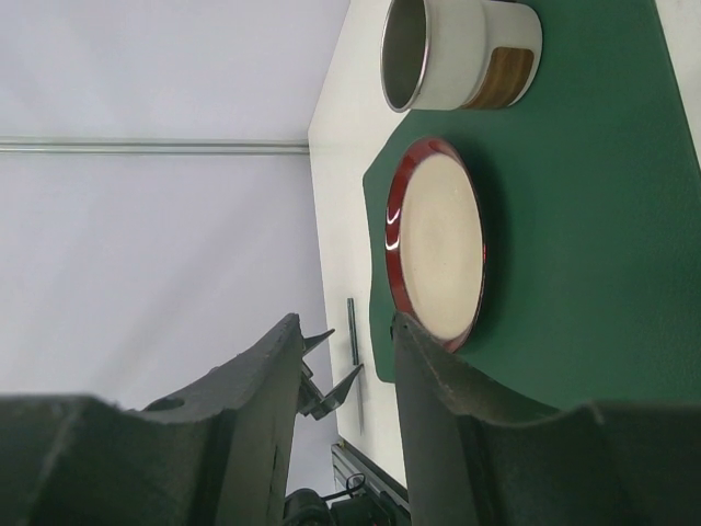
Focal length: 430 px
How far does the plate @ [438, 247] sit from the knife @ [353, 329] (m)? Format: JSON -> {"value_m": 0.375}
Taking the cup @ [460, 55] as the reference, how far behind it is the plate @ [438, 247] in depth (m)? Format: JSON -> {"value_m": 0.150}
between point [480, 362] and the knife @ [353, 329] which is further from camera
Format: JSON -> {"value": "knife @ [353, 329]"}
How far does the camera sit from point [417, 406] (m)? Format: JSON -> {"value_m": 0.091}
Quick check: how far is point [22, 321] from the cup @ [460, 55] (m)? Format: JSON -> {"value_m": 1.012}
How far into the scene is point [420, 212], counting from the camera (m)? Format: JSON -> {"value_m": 0.431}
